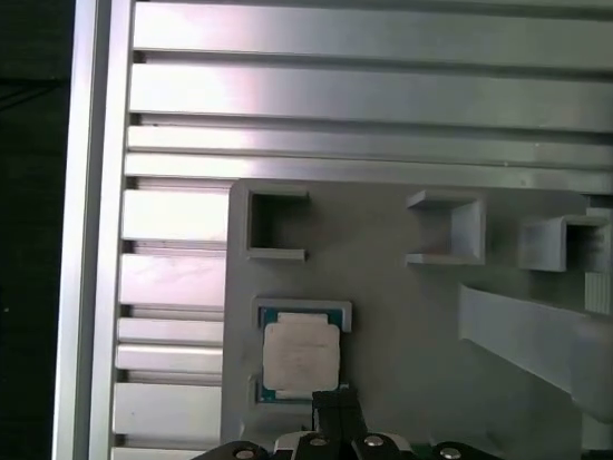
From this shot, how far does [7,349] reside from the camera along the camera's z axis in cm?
110.7

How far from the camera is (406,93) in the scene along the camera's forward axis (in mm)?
279

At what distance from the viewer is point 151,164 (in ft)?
0.914

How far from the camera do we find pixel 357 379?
0.867 ft

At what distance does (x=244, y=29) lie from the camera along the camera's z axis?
0.922 feet

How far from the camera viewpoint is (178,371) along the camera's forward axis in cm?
27.3

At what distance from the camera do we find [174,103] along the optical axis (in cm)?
28.0

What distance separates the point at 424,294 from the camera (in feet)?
0.874

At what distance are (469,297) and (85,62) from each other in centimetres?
27.7

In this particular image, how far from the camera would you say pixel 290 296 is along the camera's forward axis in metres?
0.266

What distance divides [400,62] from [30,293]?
116.2cm

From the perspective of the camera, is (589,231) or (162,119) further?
(162,119)

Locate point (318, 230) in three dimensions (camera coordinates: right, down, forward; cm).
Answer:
(0.7, 0.0, 26.9)

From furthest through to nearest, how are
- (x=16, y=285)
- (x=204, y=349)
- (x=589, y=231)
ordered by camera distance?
(x=16, y=285)
(x=204, y=349)
(x=589, y=231)

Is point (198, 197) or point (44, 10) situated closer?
point (198, 197)

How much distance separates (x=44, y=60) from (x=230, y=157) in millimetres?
1143

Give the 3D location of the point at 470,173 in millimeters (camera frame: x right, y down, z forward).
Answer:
(103, -36, 276)

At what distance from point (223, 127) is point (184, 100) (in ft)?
0.098

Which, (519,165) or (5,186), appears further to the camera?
(5,186)

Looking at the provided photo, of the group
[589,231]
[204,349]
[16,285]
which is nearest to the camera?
[589,231]

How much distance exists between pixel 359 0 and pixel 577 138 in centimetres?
16.4

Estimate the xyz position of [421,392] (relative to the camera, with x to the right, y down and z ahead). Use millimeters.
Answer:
(70, 98, 264)

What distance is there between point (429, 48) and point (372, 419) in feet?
0.763
